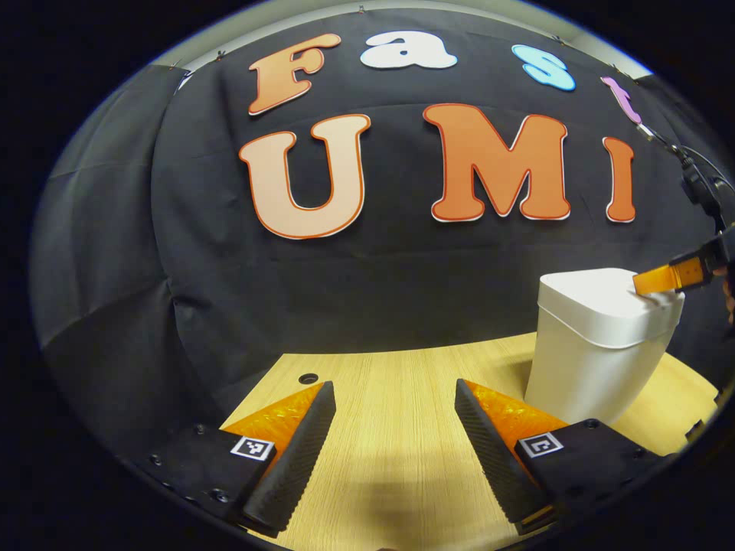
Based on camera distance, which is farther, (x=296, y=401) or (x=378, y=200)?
(x=378, y=200)

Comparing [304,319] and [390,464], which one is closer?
[390,464]

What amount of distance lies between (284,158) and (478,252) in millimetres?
523

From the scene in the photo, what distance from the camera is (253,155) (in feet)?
1.619

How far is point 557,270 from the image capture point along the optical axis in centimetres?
51.4

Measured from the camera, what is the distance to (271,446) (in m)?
0.071

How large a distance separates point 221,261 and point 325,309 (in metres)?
0.324

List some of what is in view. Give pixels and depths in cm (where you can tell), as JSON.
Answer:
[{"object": "light wooden table", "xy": [387, 458], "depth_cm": 29.4}, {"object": "white desktop bin", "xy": [598, 344]}]

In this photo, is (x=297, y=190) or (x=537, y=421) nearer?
(x=537, y=421)

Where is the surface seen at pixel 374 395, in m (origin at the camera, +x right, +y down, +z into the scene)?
(0.011, 0.301, 0.484)

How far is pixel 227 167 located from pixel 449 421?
2.720 ft

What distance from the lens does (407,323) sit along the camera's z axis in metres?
0.612

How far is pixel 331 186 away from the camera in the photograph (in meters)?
0.502

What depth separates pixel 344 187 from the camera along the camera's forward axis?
0.498 m

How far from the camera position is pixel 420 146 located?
45.0 cm

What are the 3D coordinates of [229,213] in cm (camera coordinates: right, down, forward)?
(-36.1, -18.3, 54.6)

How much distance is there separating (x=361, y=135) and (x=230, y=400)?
894 mm

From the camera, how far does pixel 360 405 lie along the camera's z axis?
454mm
